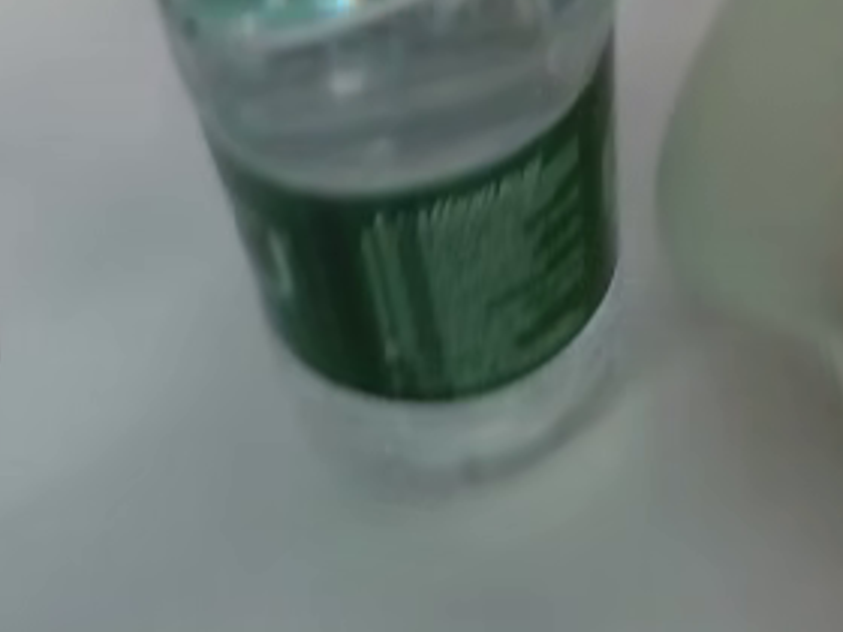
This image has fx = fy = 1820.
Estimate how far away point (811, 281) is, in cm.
26.6
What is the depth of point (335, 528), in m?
0.312
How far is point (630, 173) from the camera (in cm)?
33.0
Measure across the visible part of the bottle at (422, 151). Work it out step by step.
Physical size ≈ 5.6 cm
Edge pixels: (216, 154), (613, 149)
Apparent size = √((613 - 216)² + (154 - 149)²) = 397 px
